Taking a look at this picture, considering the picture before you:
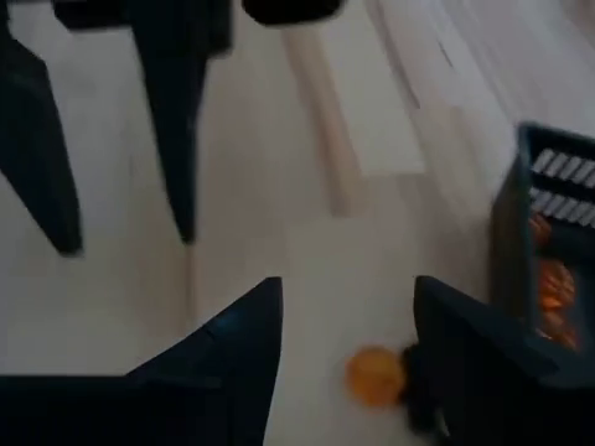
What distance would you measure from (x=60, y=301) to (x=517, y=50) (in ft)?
1.126

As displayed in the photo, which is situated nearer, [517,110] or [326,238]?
[326,238]

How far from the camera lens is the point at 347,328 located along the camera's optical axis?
0.596ft

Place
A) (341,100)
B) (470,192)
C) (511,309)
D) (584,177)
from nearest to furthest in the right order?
(511,309), (584,177), (470,192), (341,100)

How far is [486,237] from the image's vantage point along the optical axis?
214 mm

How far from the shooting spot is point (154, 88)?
0.119 metres

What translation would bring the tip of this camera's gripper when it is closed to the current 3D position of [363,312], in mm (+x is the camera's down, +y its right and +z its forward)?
(22, 17, 77)

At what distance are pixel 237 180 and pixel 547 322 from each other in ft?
0.549

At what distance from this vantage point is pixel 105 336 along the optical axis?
170mm

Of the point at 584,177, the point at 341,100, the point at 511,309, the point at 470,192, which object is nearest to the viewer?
the point at 511,309

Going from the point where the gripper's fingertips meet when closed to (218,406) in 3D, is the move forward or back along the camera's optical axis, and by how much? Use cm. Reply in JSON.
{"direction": "back", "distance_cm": 5.2}

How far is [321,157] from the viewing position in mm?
230

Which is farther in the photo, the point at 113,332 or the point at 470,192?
the point at 470,192

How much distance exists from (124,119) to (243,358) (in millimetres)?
201

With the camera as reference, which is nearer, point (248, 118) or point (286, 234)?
point (286, 234)

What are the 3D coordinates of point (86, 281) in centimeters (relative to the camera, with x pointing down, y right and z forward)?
(2.6, -9.4, 18.0)

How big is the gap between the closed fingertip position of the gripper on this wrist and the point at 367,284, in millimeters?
88

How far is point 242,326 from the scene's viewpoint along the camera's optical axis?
0.246ft

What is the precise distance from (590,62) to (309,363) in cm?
32.0

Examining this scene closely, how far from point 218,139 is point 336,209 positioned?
7.8 cm

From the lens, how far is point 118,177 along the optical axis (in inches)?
8.23

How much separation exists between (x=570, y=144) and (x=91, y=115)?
25.0 centimetres

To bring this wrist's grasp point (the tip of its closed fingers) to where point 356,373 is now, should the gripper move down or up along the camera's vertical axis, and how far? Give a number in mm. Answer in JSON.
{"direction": "down", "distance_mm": 43}

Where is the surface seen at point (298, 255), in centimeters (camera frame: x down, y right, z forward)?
(1.6, 0.0, 19.7)

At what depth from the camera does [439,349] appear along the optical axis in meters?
0.088

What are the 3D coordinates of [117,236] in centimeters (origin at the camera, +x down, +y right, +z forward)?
(0.6, -8.5, 19.3)

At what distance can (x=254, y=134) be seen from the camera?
0.233 metres
